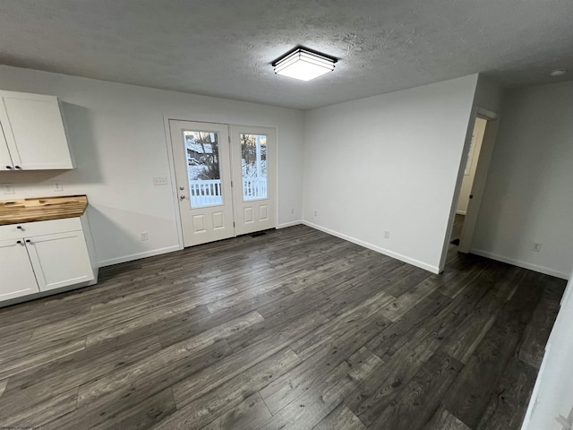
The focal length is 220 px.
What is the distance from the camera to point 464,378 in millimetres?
1624

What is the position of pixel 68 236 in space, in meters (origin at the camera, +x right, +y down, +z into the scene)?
(-2.40, 0.24, 2.44)

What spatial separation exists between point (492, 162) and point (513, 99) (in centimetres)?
84

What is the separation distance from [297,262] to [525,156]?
3.47 meters

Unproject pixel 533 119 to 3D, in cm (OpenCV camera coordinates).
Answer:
(324, -125, 291)

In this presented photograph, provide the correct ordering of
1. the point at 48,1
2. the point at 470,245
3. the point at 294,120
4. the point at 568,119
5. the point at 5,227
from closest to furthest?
the point at 48,1, the point at 5,227, the point at 568,119, the point at 470,245, the point at 294,120

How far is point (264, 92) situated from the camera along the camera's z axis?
129 inches

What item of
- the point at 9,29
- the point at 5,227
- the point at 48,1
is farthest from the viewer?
the point at 5,227

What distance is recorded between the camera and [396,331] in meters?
2.07

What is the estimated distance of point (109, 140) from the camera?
2928 mm

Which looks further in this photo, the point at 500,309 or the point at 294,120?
the point at 294,120

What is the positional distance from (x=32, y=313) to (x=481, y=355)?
417cm

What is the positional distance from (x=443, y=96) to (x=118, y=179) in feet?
14.3

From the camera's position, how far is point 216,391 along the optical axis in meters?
1.53

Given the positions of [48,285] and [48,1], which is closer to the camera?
[48,1]

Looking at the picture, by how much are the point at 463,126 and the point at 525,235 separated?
6.44 ft

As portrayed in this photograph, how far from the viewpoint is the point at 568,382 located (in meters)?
0.49

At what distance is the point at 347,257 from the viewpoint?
138 inches

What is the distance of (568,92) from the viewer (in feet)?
8.64

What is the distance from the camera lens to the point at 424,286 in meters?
2.75

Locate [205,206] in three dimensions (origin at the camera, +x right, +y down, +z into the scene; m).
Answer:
(-1.42, -0.15, 3.89)

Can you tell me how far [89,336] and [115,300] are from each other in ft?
1.67
